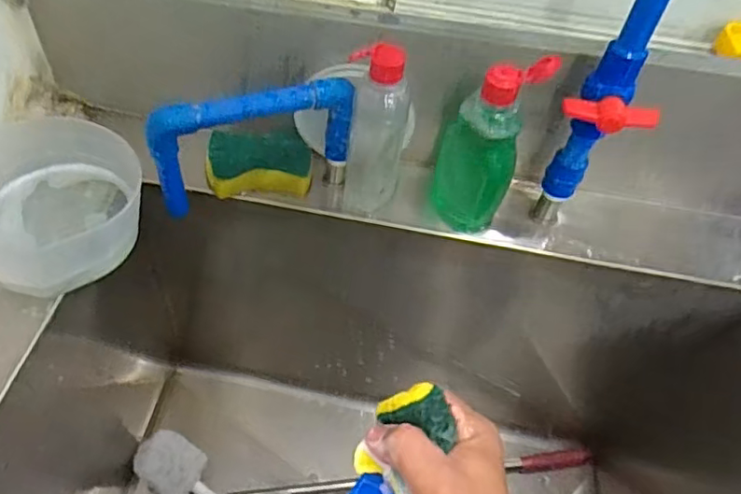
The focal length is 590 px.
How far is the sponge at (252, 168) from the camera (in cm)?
57.7
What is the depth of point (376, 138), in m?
0.495
